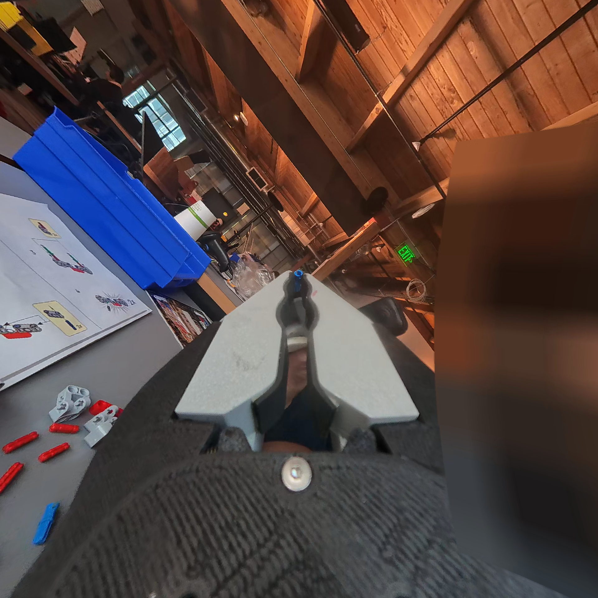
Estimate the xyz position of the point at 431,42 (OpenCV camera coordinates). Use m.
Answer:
(1.102, -2.130, 2.086)

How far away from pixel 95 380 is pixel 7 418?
69 millimetres

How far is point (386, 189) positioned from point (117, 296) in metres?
4.147

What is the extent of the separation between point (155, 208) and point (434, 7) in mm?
3131

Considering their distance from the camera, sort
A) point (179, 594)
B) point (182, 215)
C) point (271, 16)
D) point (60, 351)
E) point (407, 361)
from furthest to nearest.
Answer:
point (271, 16)
point (182, 215)
point (60, 351)
point (407, 361)
point (179, 594)

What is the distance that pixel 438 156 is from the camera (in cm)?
308.4

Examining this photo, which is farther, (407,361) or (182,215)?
(182,215)

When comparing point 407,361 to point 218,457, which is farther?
point 407,361

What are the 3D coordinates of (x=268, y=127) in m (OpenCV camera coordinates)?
(-0.494, -2.731, 4.003)

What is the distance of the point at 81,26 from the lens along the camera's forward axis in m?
4.901

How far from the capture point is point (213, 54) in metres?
3.735

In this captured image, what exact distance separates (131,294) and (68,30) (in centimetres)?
796.6

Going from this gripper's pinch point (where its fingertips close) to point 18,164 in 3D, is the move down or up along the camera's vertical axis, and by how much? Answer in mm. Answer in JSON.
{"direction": "up", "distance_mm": 187}

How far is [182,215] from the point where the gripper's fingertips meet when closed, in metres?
0.623

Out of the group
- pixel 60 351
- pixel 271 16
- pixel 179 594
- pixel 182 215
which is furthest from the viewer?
pixel 271 16

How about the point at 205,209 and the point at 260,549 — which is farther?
the point at 205,209

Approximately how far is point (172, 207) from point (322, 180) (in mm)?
3854

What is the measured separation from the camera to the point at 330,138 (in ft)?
12.763

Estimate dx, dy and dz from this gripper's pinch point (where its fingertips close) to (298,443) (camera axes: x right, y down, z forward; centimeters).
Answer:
(-0.1, 21.0, 18.6)

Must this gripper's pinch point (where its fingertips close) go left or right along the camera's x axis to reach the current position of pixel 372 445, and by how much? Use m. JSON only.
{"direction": "right", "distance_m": 0.017}

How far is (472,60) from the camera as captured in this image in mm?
2181

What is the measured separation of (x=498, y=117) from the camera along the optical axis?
233.6 centimetres

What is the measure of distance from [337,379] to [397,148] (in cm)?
424.5

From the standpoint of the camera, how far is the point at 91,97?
3.247 metres

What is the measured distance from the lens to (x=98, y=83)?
317.2 centimetres

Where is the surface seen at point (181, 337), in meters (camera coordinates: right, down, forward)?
(-0.192, 0.063, 0.409)

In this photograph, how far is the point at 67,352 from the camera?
0.661ft
